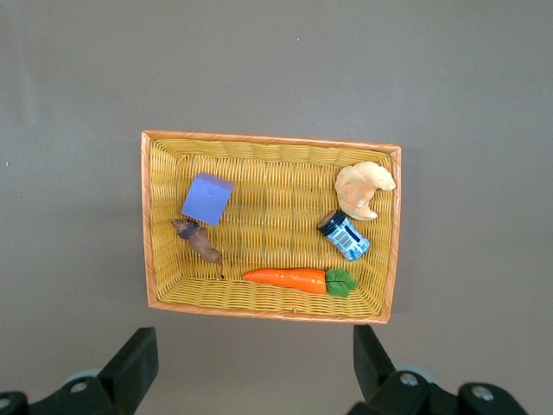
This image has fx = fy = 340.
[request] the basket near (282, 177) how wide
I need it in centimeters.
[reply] About 39.4 centimeters
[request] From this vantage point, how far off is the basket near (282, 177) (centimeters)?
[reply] About 56.4 centimeters
